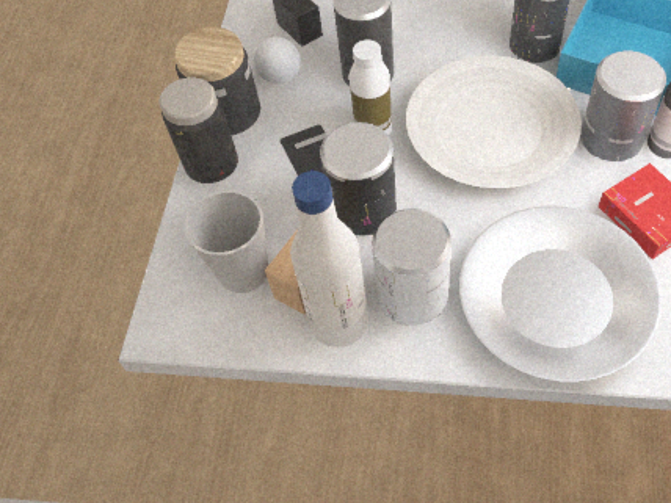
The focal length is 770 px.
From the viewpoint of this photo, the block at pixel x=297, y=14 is 97.2 cm away.
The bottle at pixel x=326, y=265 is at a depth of 65.3 cm.
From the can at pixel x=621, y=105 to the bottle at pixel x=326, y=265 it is 37.6 cm.
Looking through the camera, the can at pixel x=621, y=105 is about 78.7 cm away.
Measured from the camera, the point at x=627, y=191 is 81.0 cm away.
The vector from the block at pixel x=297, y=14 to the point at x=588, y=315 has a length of 51.9 cm.
